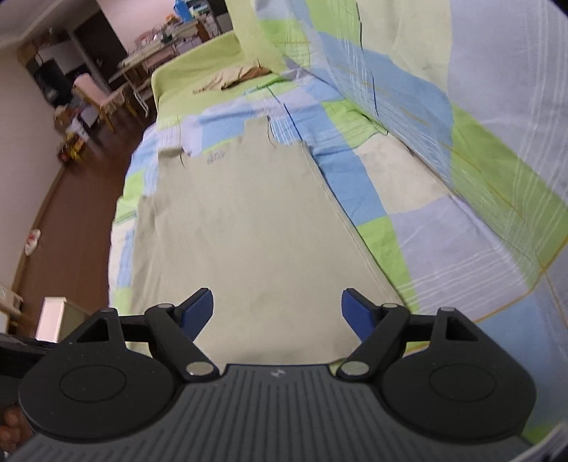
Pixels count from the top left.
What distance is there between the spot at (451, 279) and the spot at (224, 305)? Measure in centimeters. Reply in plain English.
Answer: Best guess: 26.6 centimeters.
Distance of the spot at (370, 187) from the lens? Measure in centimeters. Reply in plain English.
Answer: 35.6 centimeters.
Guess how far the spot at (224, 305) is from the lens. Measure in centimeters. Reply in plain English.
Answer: Close to 30.8 centimeters.
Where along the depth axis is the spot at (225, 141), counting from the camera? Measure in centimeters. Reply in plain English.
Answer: Around 54.7 centimeters.
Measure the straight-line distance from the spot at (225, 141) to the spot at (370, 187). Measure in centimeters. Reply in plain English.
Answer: 34.5 centimeters
